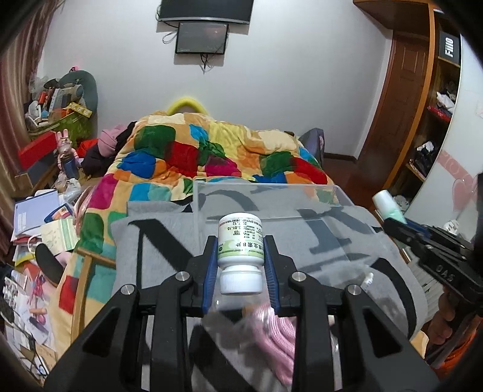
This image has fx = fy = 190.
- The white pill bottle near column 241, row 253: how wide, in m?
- 0.027 m.
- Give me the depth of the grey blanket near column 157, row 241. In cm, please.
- 24.6 cm.
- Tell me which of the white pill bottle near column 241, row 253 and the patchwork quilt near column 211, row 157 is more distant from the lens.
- The patchwork quilt.
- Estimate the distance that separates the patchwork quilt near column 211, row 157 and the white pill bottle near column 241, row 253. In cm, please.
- 67.6 cm.
